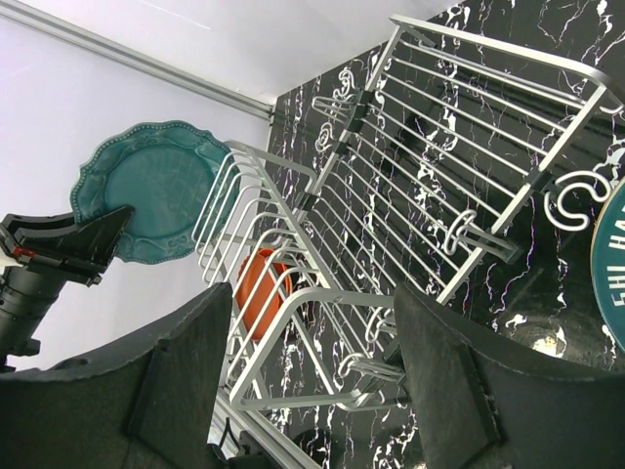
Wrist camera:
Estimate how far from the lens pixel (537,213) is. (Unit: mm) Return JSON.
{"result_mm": 396}

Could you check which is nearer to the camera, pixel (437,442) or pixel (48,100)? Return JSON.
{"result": "pixel (437,442)"}

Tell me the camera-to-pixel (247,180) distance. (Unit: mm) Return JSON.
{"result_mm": 535}

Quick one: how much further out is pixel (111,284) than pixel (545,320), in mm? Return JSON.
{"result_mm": 457}

